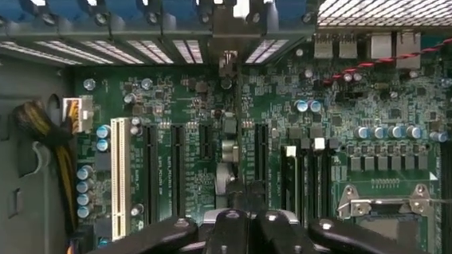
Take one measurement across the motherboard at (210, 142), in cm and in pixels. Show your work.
True size ~ 27.4 cm
Edge pixels: (77, 139), (440, 149)
Apparent size = sqrt((440 - 77)**2 + (149 - 139)**2) = 363 px
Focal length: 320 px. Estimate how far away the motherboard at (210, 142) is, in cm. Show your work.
Depth = focal length * true size / apparent size = 320 * 27.4 / 363 = 24.2 cm
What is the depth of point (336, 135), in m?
0.236
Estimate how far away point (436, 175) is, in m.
0.238
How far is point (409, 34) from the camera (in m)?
0.209
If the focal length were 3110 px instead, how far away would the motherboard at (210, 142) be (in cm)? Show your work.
Depth = focal length * true size / apparent size = 3110 * 27.4 / 363 = 234.7 cm
